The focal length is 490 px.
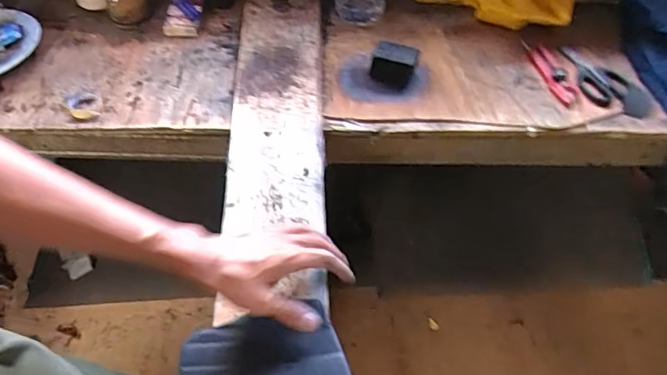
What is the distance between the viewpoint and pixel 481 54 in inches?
32.87

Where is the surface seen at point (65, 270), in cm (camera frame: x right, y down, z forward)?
(-80.5, 25.1, 138.4)

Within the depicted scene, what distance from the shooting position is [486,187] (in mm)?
1500

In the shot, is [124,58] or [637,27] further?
[637,27]

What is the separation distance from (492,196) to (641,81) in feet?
2.330

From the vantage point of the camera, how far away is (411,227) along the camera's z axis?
1495mm

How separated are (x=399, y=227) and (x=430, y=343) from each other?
33.3cm

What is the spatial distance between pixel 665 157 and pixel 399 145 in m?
0.414

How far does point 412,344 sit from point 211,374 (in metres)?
1.025

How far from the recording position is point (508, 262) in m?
1.570

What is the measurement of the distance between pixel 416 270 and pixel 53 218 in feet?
4.206

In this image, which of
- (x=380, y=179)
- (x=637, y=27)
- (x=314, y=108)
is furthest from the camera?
(x=380, y=179)

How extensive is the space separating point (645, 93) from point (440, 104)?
0.334 metres

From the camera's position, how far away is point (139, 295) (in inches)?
55.28

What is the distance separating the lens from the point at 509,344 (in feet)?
4.765

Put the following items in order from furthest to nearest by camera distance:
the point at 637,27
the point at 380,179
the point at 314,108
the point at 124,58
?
the point at 380,179 → the point at 637,27 → the point at 124,58 → the point at 314,108

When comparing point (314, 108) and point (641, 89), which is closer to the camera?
point (314, 108)

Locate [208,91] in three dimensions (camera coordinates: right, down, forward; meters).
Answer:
(-0.197, -0.151, 0.740)

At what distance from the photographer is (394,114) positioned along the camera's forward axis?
73.3 cm

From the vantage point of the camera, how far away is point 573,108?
781 millimetres

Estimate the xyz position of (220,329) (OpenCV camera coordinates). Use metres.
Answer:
(-0.120, 0.150, 0.507)

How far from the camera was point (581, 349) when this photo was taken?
1502 millimetres

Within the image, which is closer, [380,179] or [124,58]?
[124,58]
